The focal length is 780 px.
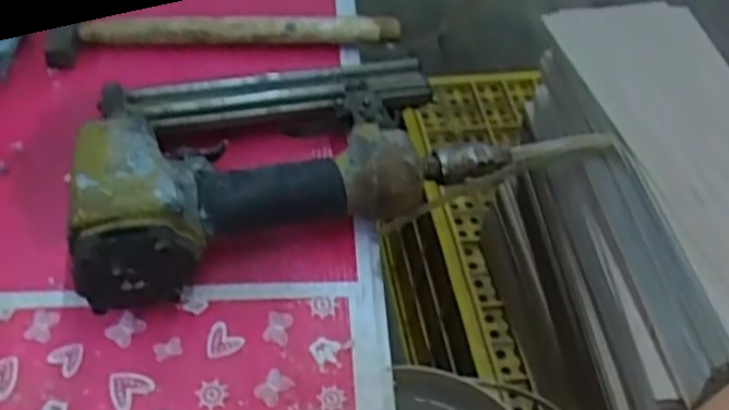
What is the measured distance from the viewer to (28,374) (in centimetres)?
39.8

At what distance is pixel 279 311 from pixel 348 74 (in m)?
0.18

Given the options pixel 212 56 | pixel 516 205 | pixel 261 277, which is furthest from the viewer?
pixel 516 205

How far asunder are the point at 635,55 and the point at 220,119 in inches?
16.46

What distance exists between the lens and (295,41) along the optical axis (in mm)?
562

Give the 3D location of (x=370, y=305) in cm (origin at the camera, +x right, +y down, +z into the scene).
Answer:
(0.3, 5.7, 43.9)

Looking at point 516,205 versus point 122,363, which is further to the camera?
point 516,205

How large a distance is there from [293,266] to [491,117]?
730mm

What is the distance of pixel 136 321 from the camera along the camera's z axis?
1.368 ft

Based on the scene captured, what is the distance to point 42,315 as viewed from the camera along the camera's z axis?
0.42 metres

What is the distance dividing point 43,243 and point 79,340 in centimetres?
8.1

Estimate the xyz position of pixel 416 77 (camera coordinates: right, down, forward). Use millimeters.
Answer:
(36, -89, 541)

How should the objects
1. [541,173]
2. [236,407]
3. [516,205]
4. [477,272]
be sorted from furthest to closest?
[477,272] > [516,205] > [541,173] > [236,407]

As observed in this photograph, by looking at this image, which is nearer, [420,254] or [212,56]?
[212,56]

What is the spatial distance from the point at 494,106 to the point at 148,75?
0.68m

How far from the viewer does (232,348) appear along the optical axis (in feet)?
1.35

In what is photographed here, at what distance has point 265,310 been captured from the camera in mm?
428

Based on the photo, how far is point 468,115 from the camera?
3.701 ft

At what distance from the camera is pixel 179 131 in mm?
480

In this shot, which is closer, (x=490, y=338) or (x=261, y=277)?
(x=261, y=277)

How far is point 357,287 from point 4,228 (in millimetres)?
218

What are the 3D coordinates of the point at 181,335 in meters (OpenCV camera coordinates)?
(-0.098, 0.070, 0.416)

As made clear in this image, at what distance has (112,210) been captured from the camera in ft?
1.26
